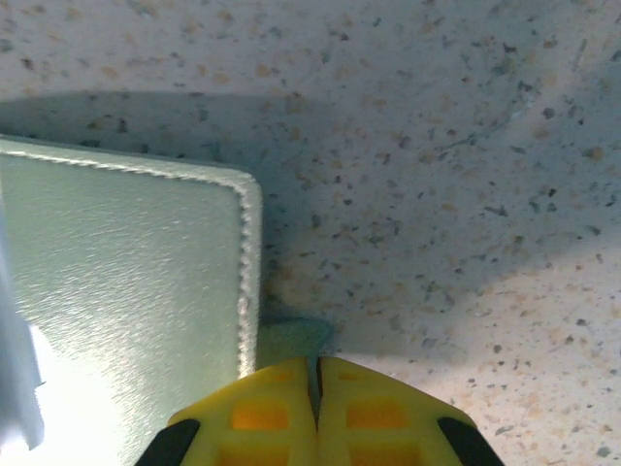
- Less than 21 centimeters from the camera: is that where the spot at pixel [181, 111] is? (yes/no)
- Yes
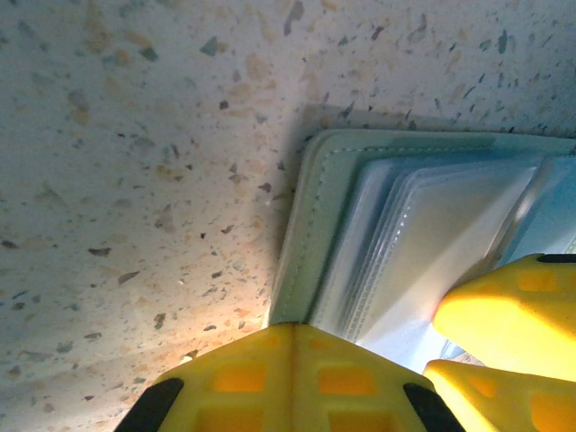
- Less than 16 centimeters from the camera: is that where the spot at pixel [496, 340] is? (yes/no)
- Yes
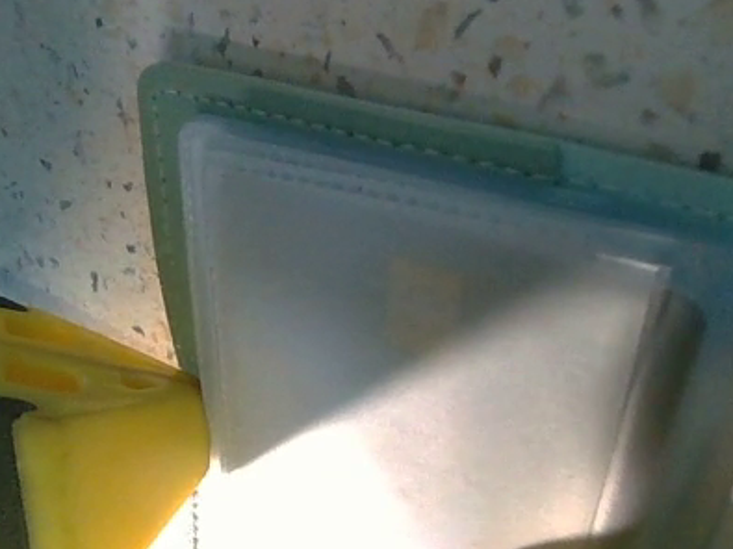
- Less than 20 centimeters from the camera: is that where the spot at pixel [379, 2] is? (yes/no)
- Yes
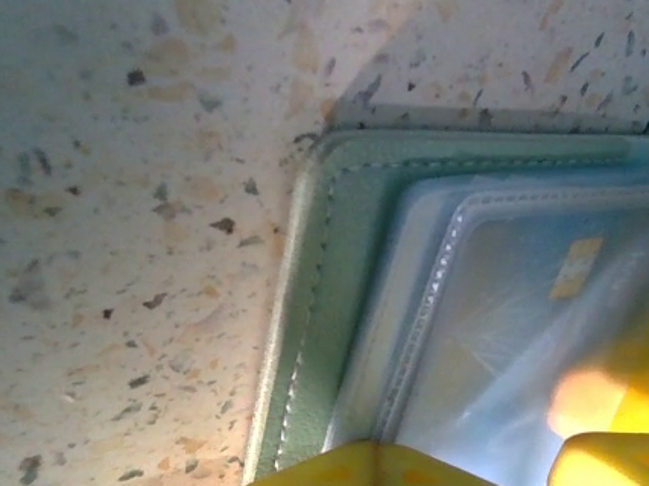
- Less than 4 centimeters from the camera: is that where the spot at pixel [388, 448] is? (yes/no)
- No
